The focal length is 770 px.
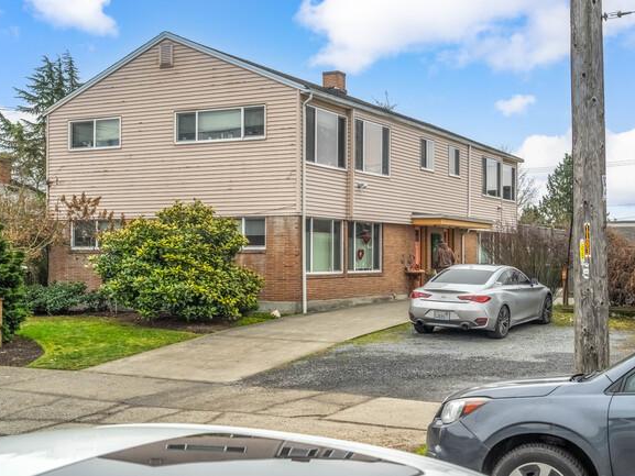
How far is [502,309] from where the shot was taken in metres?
15.9

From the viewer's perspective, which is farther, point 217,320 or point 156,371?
point 217,320

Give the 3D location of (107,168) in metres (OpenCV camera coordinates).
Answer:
(-6.29, -2.07, 23.21)

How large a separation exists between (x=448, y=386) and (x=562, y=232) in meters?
14.4

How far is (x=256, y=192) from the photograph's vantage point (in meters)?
20.7

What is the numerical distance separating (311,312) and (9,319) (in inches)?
309

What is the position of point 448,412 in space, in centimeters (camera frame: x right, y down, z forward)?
(96, 129, 568)

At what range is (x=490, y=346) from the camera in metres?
14.8

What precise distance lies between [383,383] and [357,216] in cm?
1135

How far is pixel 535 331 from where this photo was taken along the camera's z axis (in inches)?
668

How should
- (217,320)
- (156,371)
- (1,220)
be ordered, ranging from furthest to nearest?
(1,220) > (217,320) > (156,371)

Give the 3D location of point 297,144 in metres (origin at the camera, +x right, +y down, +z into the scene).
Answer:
(-0.52, -2.44, 20.19)

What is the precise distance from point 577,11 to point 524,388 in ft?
15.1

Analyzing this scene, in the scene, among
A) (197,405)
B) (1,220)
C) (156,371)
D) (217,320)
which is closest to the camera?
(197,405)

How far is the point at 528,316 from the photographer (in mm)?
17182

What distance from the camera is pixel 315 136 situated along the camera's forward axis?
21.0 meters

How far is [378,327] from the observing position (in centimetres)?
1741

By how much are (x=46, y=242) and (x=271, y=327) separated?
8.64 meters

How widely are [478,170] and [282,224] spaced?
42.4 feet

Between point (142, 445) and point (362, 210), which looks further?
point (362, 210)

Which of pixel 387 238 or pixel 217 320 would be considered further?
pixel 387 238

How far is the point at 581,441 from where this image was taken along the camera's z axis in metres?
4.96

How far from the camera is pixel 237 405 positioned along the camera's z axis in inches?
407
